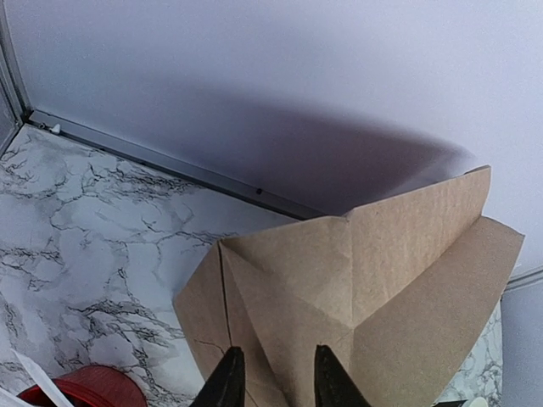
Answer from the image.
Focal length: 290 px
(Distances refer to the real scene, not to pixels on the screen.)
Distance between the point at (515, 165) and the point at (523, 208) please
A rough figure will do.
5 inches
Taking the point at (439, 51) as the reference, how far behind it is the point at (303, 146) in depth? A rough figure will do.
6 inches
The point at (301, 289) or the point at (250, 81): which one is farther away from the camera?
the point at (250, 81)
